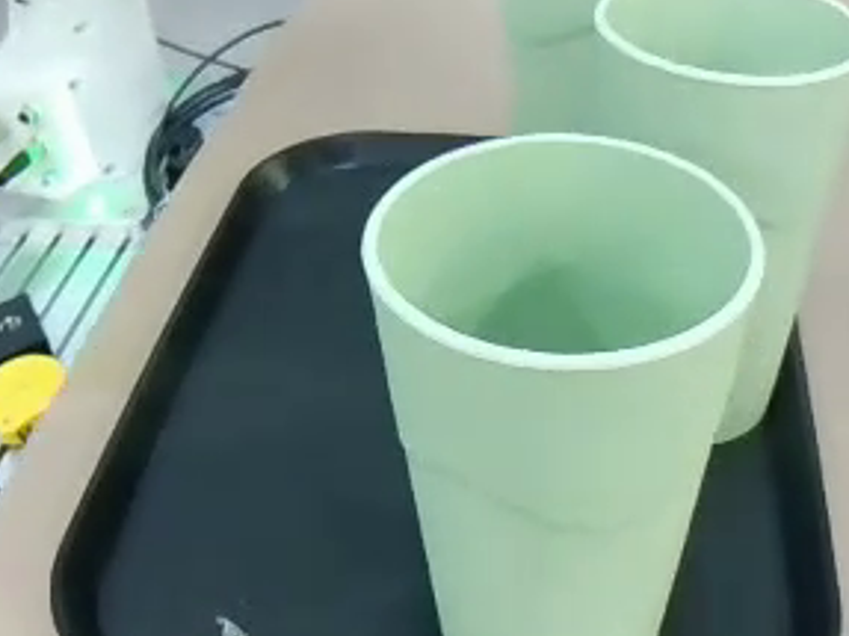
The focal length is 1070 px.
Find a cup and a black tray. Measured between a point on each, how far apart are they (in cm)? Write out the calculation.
Cup: at (566, 282), depth ≈ 28.2 cm
Black tray: at (249, 498), depth ≈ 37.7 cm
Offset in the image plane ≈ 13.0 cm
Depth offset = 37.7 - 28.2 = 9.5 cm
Total distance = √(offset in the image plane² + depth offset²) = √(13.0² + 9.5²) = 16.1 cm
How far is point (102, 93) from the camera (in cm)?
74.4
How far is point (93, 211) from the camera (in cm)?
75.8
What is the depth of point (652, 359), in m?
0.200
